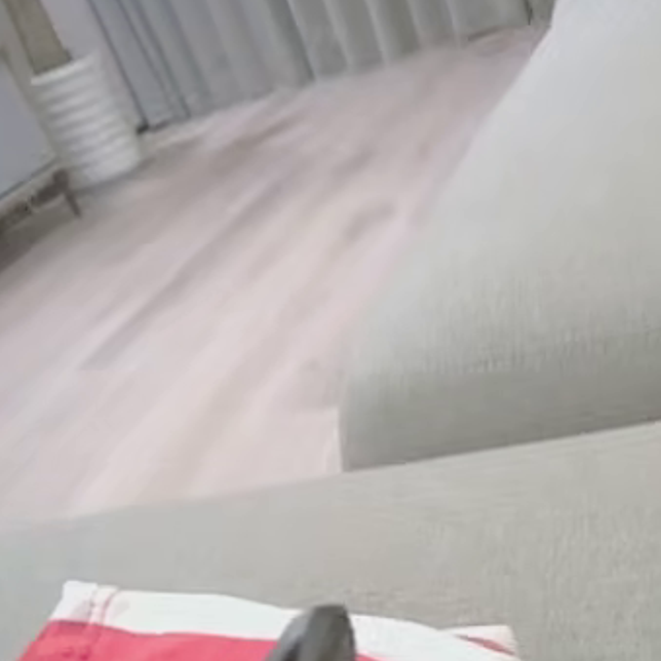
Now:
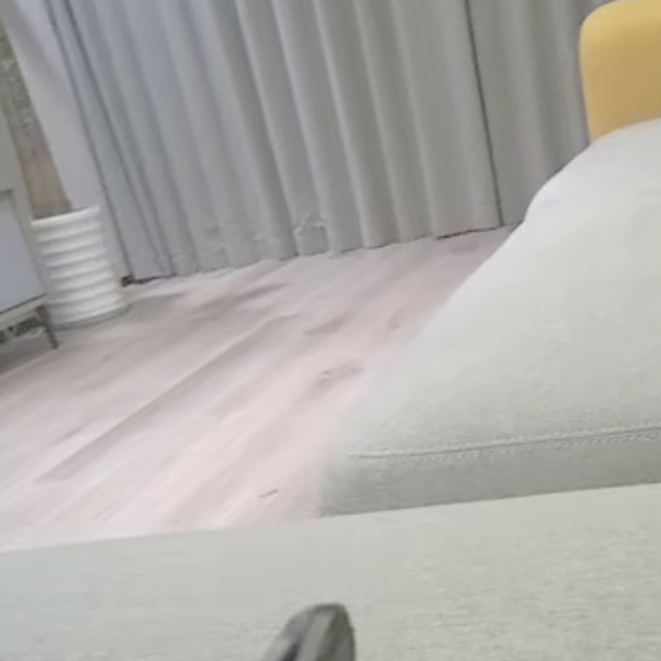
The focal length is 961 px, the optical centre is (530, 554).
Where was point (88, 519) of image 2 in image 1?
[131, 411]
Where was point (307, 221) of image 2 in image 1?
[319, 38]
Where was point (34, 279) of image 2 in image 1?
[44, 144]
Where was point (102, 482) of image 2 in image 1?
[140, 368]
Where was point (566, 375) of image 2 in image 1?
[602, 255]
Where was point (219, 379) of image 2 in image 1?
[246, 236]
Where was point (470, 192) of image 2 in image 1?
out of view
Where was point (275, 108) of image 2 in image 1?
out of view
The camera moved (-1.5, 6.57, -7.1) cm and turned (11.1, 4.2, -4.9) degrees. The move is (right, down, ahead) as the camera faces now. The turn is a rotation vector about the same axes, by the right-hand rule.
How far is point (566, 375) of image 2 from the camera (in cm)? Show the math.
In image 1: (602, 255)
Lens distortion: small
With the camera's turn undone = (602, 255) rotated by (-11.1, -4.2, 4.9) degrees = (546, 454)
Disparity in y = 454 - 375 = 79 px
Pixels from centre = 454 - 554 = -100 px
Depth = (focal length × move down - pixels from centre × move ahead) / disparity = (961 × 6.57 - (-100) × (-7.1)) / 79 = (6313.77 - 710) / 79 = 5603.77 / 79 = 70.9 cm
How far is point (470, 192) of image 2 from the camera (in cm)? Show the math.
In image 1: out of view, so can't triangulate
Depth ≈ 380.0 cm
